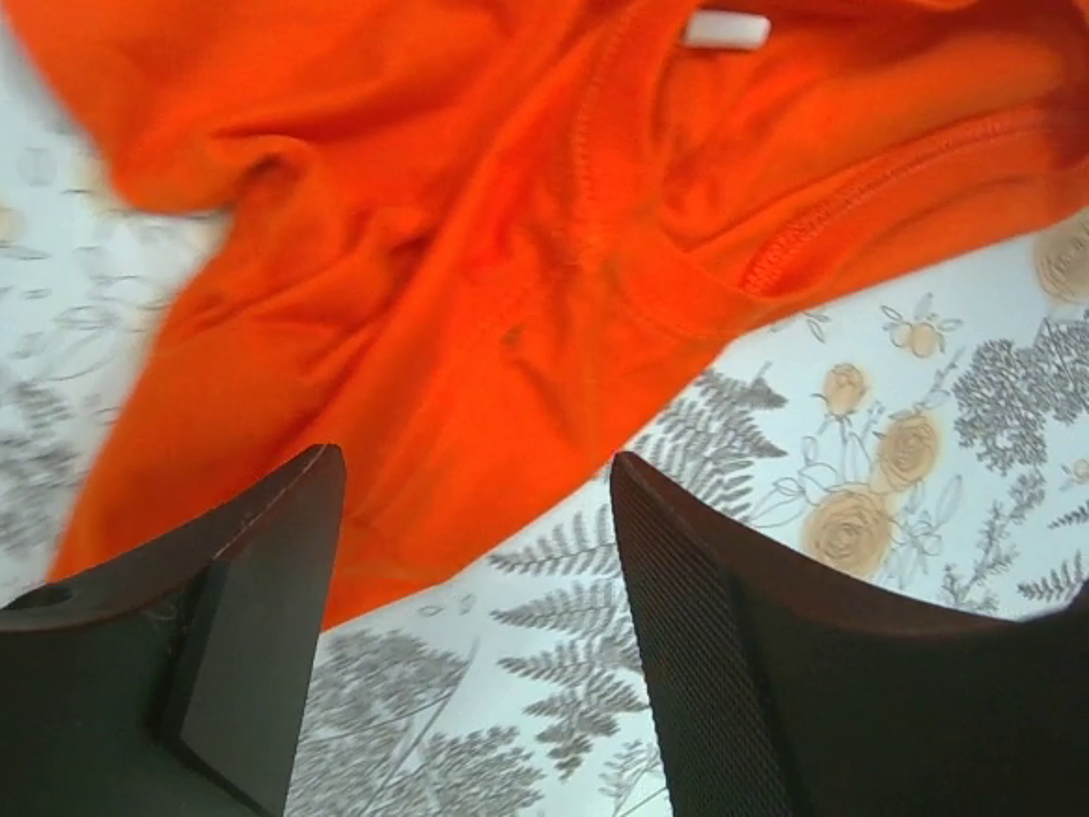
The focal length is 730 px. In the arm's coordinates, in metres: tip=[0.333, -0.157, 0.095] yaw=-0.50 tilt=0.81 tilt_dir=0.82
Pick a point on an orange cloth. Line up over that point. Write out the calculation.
Orange cloth: pixel (519, 206)
Going straight down, the gripper lands at: (417, 418)
Error right in the picture ≈ 0.031 m
Error up in the picture ≈ 0.062 m
Picture right, in the arm's axes = (cos(yaw), sin(yaw)) = (cos(-0.50), sin(-0.50)) = (0.878, -0.479)
Picture up, in the arm's axes = (-sin(yaw), cos(yaw)) = (0.479, 0.878)
Move = error right · picture right + error up · picture up = 0.031 · (0.878, -0.479) + 0.062 · (0.479, 0.878) = (0.057, 0.040) m
Target = tip + move = (0.333, -0.157) + (0.057, 0.040) = (0.390, -0.117) m
Length of the move = √(0.057² + 0.040²) = 0.070 m
Lined up before moving (within 0.02 m)? 0.070 ≥ 0.02, so no
